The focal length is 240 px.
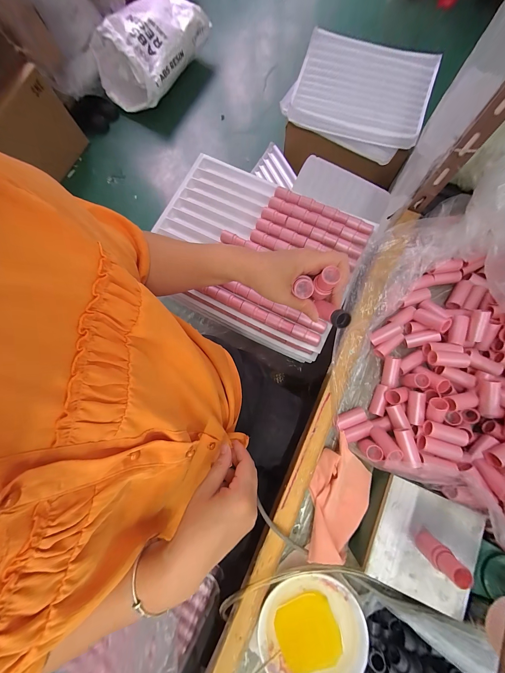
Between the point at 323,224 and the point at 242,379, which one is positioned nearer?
the point at 242,379

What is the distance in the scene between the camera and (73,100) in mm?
1276

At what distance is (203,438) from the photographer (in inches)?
13.41

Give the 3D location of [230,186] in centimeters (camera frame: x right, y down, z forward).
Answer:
(-5.2, -35.1, 56.7)

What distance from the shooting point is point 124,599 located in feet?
0.781

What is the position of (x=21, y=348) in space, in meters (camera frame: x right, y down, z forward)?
(-0.133, 0.007, 0.140)

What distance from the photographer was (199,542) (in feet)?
0.765

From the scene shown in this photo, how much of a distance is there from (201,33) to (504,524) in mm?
2246

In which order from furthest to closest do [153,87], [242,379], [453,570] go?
1. [153,87]
2. [242,379]
3. [453,570]

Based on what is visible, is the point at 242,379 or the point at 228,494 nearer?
the point at 228,494

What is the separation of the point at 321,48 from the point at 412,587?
147.3cm

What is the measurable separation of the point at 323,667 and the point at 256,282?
1.563 ft

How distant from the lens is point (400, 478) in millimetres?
316

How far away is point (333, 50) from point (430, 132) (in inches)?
19.85

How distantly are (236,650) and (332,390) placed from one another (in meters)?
0.354

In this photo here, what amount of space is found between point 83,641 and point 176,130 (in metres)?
1.851

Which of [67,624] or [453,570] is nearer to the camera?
[67,624]

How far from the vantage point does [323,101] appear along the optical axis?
88.3cm

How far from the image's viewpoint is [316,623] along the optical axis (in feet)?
1.022

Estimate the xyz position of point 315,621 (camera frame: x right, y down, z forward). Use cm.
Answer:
(8.1, 36.6, 31.2)

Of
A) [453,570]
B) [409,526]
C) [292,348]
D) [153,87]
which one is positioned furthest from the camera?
[153,87]

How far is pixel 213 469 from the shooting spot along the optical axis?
0.283 metres

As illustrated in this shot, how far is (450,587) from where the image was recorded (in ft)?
0.958
